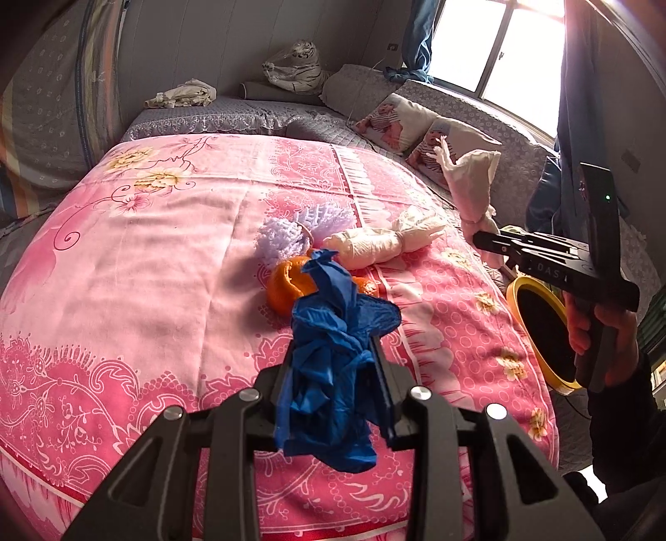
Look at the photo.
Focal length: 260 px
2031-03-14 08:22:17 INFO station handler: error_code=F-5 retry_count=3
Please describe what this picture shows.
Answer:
The picture shows a bed with a patterned cover and several items on it, viewed from behind a black gripper, while a person's hand holds another black gripper device at the right beneath a bright window.
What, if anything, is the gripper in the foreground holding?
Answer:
The gripper is holding a crumpled blue item that resembles a plastic bag or glove.
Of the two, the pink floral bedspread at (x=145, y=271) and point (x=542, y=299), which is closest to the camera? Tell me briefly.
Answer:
the pink floral bedspread at (x=145, y=271)
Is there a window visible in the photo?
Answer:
Yes, a window is visible.
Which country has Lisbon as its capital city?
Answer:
Portugal
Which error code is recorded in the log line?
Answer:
The recorded error code is F-5.
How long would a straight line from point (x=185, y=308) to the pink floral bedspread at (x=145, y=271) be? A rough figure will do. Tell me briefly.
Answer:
Roughly 7 cm in a straight line.
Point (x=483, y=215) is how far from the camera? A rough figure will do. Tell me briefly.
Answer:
20 cm from the camera.
